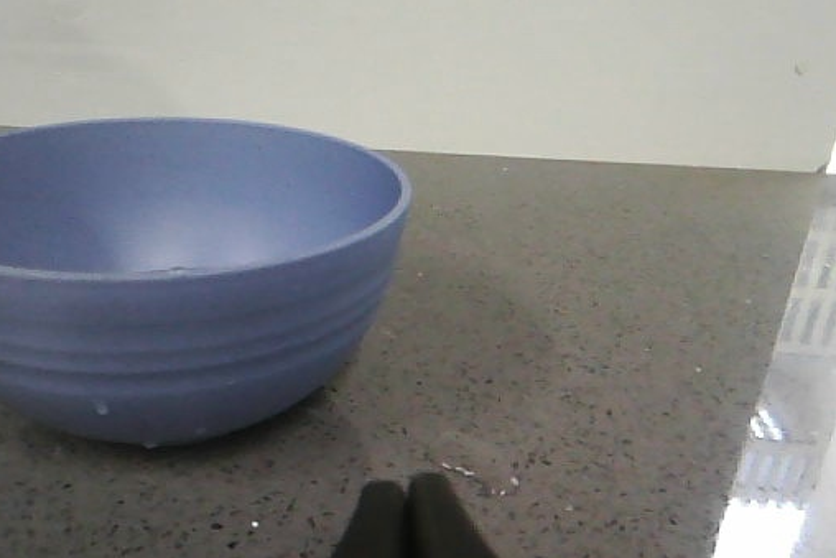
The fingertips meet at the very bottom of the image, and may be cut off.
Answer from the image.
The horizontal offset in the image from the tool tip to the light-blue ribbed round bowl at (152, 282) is 5.6 cm to the left.
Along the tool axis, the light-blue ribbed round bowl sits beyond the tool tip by 7.1 cm.
